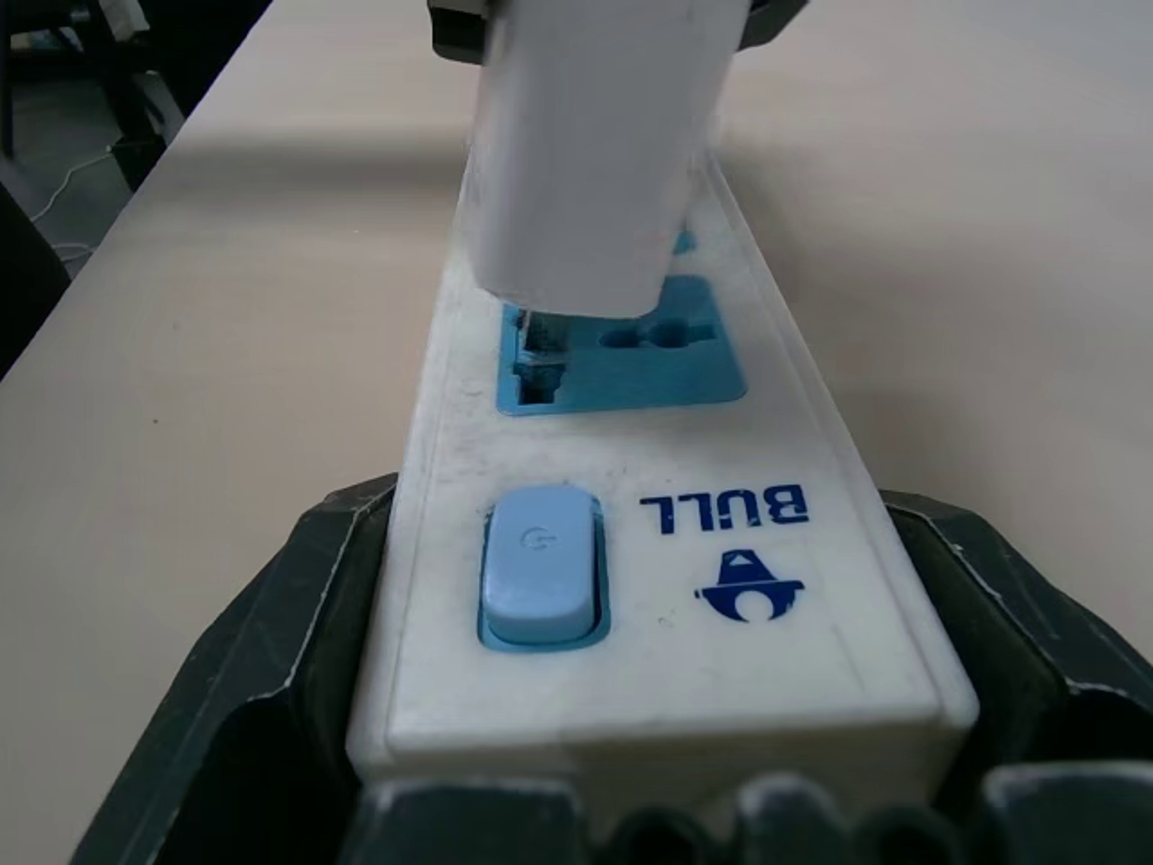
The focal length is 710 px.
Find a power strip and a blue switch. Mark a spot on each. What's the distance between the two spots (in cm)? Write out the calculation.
Power strip: at (775, 640), depth ≈ 6.5 cm
Blue switch: at (537, 584), depth ≈ 6.7 cm
Offset in the image plane ≈ 2.2 cm
Depth offset = 6.7 - 6.5 = 0.2 cm
Straight-line distance = √(offset in the image plane² + depth offset²) = √(2.2² + 0.2²) = 2.2 cm
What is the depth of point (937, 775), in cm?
6.4
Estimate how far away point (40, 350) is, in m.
0.172
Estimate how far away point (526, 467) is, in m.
0.082
